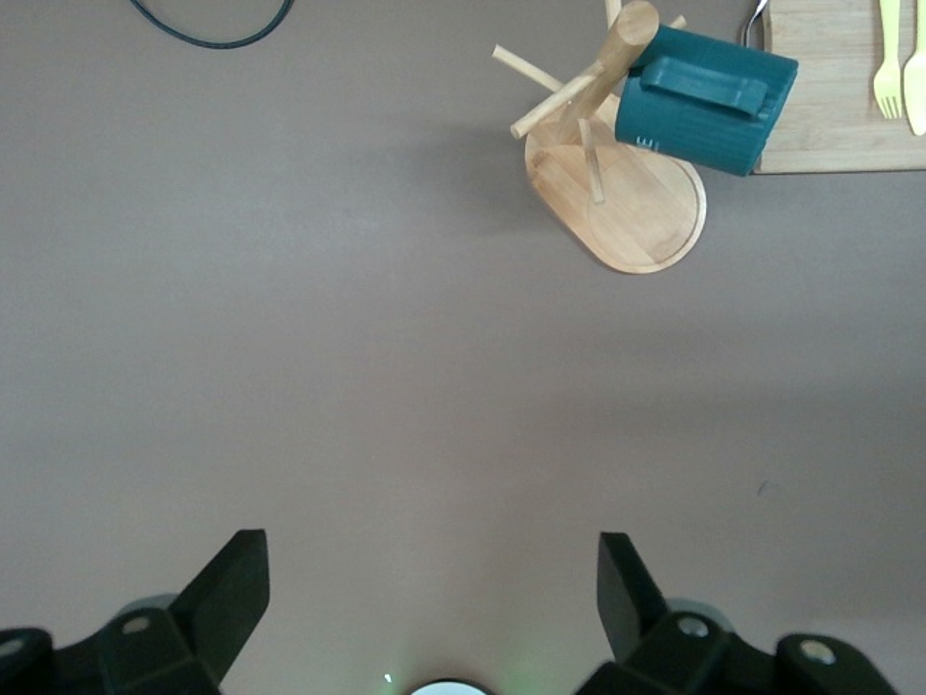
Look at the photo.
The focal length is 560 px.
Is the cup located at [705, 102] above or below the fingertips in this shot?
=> above
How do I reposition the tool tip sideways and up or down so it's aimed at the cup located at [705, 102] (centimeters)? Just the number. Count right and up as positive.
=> 16.1, 20.5
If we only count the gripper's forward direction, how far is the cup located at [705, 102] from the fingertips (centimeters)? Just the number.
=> 20.9
